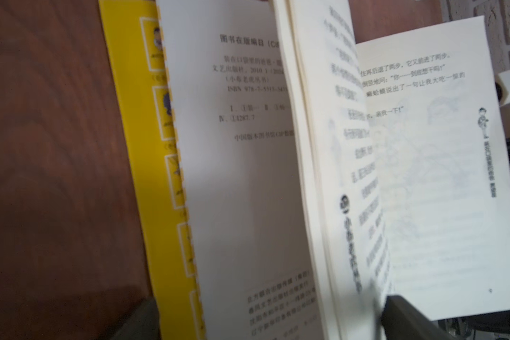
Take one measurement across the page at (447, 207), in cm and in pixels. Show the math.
Real size ≈ 18.8 cm
Edge pixels: (421, 29), (464, 315)
Size in pixels = sqrt((464 - 421)^2 + (315 - 29)^2) = 289 px
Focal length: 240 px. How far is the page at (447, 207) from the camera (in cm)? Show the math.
Distance from the camera = focal length * real size / size in pixels = 240 * 18.8 / 289 = 15.6 cm
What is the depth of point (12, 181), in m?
0.076
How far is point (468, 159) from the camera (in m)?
0.166
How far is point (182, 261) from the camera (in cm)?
10.5
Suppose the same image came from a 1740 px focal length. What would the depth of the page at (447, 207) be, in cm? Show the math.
Distance from the camera = focal length * real size / size in pixels = 1740 * 18.8 / 289 = 113.2 cm
